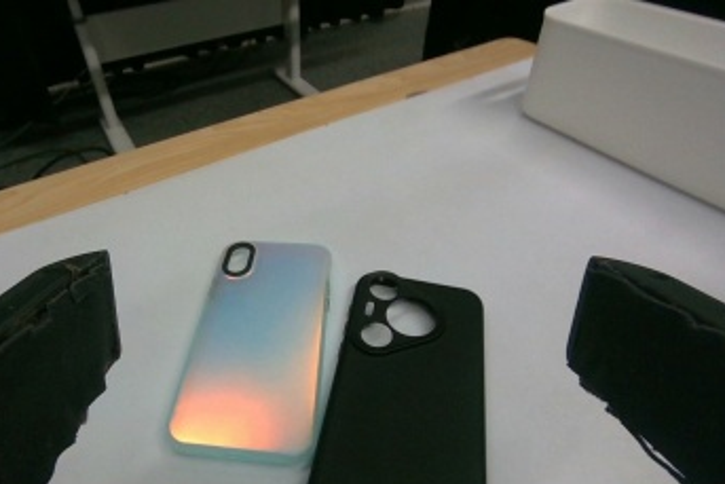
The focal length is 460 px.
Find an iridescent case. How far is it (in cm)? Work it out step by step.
Pixel: (261, 349)
Edges: (191, 344), (321, 355)
Size in the image = sqrt((321 - 191)^2 + (355 - 344)^2) = 130 px
True size: about 7.4 cm
Depth = focal length * true size / size in the image = 460 * 7.4 / 130 = 26.2 cm
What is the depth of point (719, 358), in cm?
6.1
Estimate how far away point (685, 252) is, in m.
0.317
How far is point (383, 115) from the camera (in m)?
0.464
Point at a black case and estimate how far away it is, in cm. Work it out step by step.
Pixel: (406, 404)
Edges: (332, 388), (482, 388)
Size in the image = 482 - 332 = 150 px
True size: about 7.7 cm
Depth = focal length * true size / size in the image = 460 * 7.7 / 150 = 23.6 cm
